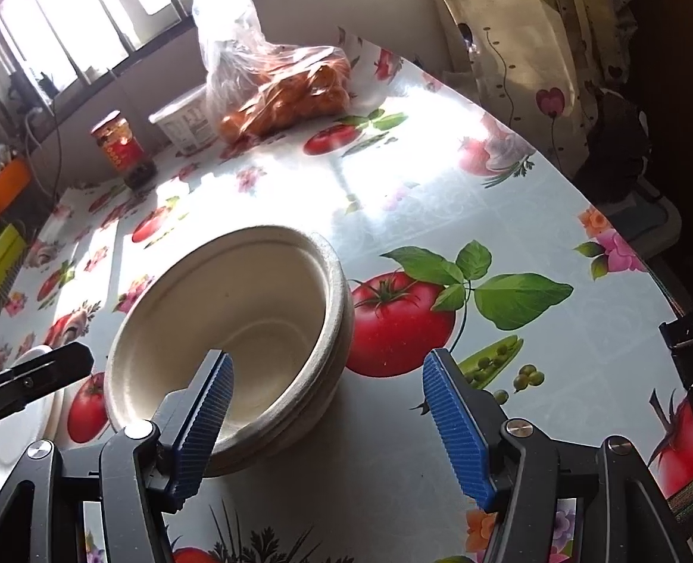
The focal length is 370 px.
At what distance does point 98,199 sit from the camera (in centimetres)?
65.0

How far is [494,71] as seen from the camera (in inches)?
16.30

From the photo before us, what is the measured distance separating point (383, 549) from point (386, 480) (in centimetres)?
3.2

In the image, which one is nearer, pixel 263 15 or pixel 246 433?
pixel 246 433

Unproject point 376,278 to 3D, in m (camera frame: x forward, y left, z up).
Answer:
(0.221, -0.018, 0.002)

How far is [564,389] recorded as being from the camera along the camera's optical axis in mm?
136

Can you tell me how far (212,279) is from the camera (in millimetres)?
203

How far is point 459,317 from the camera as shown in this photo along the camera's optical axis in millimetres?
182

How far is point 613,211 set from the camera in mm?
535

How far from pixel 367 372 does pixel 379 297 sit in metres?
0.048

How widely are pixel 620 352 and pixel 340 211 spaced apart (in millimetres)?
217

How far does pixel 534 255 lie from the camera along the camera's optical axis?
0.188 meters

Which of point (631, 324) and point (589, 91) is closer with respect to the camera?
point (631, 324)

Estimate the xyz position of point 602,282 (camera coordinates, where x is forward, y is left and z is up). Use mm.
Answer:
(159, -135, -3)

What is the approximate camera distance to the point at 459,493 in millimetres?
126

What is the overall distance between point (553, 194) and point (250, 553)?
262mm

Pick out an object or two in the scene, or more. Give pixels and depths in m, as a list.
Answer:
- curtain (516,11): 0.336 m

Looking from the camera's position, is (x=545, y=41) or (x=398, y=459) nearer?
(x=398, y=459)
